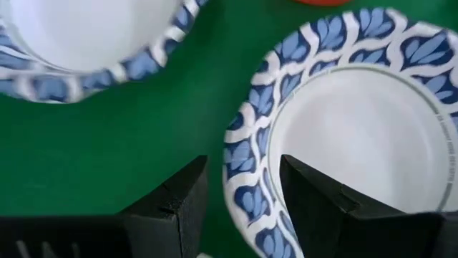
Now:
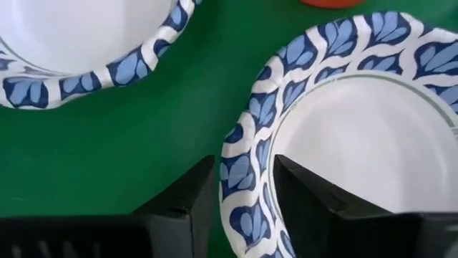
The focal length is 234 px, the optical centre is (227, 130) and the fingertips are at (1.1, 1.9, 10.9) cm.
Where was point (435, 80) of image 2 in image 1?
[420, 71]
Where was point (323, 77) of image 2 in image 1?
[317, 69]
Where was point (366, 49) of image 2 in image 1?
[355, 44]
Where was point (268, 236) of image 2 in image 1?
[268, 213]
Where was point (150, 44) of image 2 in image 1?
[160, 43]
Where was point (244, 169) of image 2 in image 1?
[246, 153]
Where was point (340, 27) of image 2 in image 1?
[331, 23]
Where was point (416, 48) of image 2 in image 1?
[401, 41]
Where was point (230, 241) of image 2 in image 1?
[234, 216]
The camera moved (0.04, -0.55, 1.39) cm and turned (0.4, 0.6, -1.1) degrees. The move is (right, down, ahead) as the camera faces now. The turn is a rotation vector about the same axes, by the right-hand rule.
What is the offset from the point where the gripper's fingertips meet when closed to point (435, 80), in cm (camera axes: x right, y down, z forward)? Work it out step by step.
In image 1: (420, 71)
Lens distortion: small
Corrected for the turn = (420, 71) rotated by (-0.4, -0.6, 1.1) degrees = (417, 77)
Shift in x = 417 - 435 = -18 px
Pixels from centre = 417 - 227 = 190 px
Depth = (focal length × move right - pixels from centre × move ahead) / shift = (234 × 0.04 - 190 × 1.39) / (-18) = (9.36 - 264.1) / (-18) = -254.74 / (-18) = 14.2 cm
Right of the camera ≈ 12.8 cm
Down from the camera ≈ -3.0 cm
Offset = (right, down, depth) - fingertips = (12.8, -3.0, 14.2) - (1.1, 1.9, 10.9) = (11.7, -4.9, 3.3) cm
Between the fingers? no
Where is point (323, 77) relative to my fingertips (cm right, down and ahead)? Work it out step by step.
In image 1: (317, 69)
Lens distortion: small
Corrected for the turn = (317, 69) rotated by (-0.4, -0.6, 1.1) degrees = (315, 73)
Shift in x = 315 - 323 = -8 px, too small to triangulate
Depth by eye ≈ 14.6 cm
Right of the camera = (x - centre x) × depth / focal length = (323 - 227) × 14.6 / 234 = 6.0 cm
Down from the camera = (y - centre y) × depth / focal length = (77 - 130) × 14.6 / 234 = -3.3 cm
Offset = (right, down, depth) - fingertips = (6.0, -3.3, 14.6) - (1.1, 1.9, 10.9) = (4.9, -5.2, 3.7) cm
Between the fingers? no
